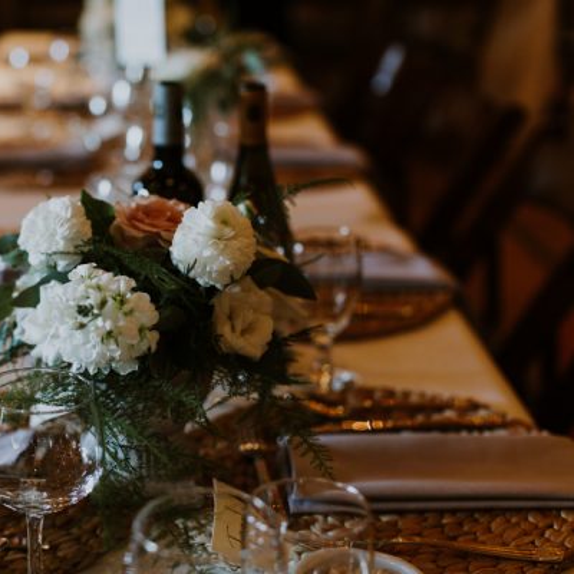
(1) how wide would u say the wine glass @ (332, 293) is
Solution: 0.07 m
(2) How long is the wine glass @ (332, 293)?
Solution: 0.20 m
